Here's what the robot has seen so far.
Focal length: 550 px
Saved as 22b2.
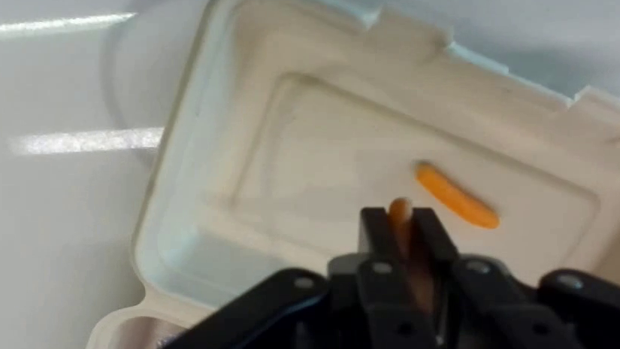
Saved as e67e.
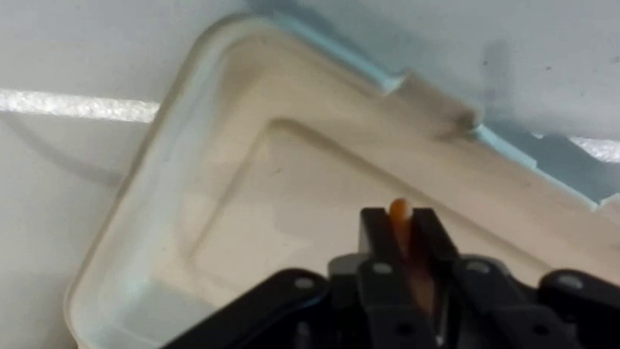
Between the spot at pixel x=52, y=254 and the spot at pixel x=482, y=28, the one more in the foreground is the spot at pixel x=482, y=28.
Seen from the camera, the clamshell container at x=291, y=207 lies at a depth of 21.6 cm.
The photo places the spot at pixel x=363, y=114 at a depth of 19.3 cm.
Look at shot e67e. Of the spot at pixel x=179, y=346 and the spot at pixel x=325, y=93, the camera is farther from the spot at pixel x=325, y=93.
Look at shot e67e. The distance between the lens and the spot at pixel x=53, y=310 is 24.8 cm.
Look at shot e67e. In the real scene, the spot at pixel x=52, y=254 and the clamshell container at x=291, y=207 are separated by 10.8 cm, point to point.
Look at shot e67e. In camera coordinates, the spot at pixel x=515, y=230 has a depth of 21.7 cm.
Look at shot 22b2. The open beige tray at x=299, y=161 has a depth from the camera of 25.4 cm.
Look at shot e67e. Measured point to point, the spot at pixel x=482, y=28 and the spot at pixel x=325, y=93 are 5.7 cm apart.
